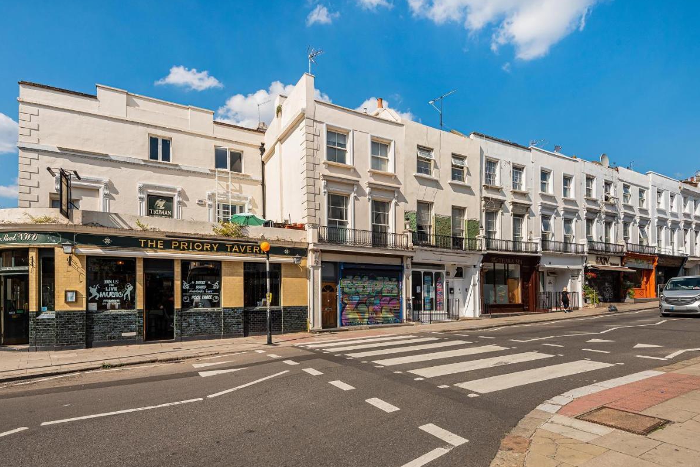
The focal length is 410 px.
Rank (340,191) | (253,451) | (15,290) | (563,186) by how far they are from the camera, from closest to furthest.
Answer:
(253,451) < (15,290) < (340,191) < (563,186)

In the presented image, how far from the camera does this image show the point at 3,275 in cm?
1382

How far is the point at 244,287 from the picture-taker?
55.5 feet

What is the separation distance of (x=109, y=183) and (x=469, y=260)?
1921 cm

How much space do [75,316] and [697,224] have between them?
51150 millimetres

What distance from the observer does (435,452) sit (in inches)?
185

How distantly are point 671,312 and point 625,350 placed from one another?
11.5 meters

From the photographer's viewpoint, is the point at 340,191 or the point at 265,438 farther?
the point at 340,191

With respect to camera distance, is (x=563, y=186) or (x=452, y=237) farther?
(x=563, y=186)

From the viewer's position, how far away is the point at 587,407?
237 inches

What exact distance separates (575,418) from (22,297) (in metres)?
16.5

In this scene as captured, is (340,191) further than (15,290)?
Yes

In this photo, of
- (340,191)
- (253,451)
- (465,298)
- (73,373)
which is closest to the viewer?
(253,451)

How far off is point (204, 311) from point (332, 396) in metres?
10.4

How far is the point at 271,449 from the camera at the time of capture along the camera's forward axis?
190 inches

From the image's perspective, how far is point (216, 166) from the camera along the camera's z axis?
2181 centimetres

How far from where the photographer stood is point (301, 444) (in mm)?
4967

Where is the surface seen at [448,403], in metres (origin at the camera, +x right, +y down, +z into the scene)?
(1.57, 2.70, 6.50)

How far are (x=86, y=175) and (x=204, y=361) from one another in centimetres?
1218

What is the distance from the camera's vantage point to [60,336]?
530 inches

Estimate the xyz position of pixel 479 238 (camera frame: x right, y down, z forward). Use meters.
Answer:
(7.72, 0.28, 24.37)

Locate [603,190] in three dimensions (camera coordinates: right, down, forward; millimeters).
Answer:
(19769, -3356, 32124)

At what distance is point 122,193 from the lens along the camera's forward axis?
62.4 feet
